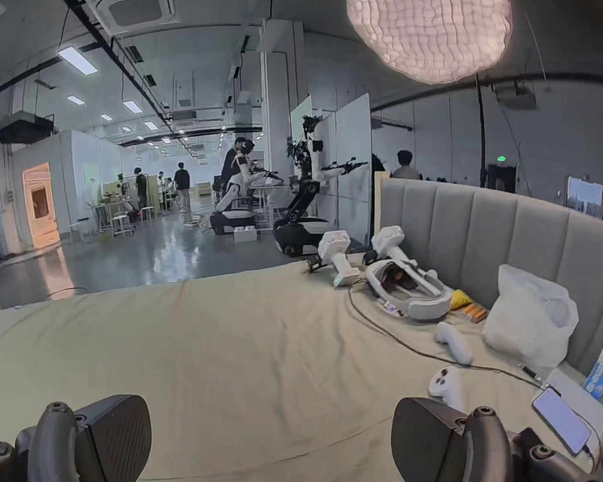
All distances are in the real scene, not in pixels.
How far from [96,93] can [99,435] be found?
7.92 m

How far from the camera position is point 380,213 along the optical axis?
1.15 m

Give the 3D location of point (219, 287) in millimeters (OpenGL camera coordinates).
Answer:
(-289, -159, -850)

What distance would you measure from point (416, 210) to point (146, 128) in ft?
25.09

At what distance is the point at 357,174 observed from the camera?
297.3cm

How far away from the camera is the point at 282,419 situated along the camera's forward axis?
0.34 meters

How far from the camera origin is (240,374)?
0.44m

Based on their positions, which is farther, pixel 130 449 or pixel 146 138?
pixel 146 138

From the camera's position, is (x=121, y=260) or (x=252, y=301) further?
(x=121, y=260)

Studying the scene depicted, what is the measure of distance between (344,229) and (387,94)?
6153mm

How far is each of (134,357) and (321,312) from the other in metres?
0.50

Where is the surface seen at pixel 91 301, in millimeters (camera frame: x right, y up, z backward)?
(-795, -200, -719)

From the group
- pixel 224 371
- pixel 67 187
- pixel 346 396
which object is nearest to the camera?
pixel 346 396

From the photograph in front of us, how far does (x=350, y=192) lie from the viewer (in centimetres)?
320.3

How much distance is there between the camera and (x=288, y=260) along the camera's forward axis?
2658mm

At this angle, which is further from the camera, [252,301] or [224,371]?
[252,301]

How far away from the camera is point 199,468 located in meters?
0.23

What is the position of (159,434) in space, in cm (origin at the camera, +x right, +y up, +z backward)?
(-22.2, -30.1, -27.5)

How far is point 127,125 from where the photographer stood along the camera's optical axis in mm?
5748

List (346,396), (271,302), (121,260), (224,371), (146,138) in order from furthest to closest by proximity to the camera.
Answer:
(146,138) → (121,260) → (271,302) → (224,371) → (346,396)

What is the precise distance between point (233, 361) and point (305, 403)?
0.19 m

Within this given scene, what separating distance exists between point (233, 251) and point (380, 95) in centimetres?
708.0

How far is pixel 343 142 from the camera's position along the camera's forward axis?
3225 millimetres
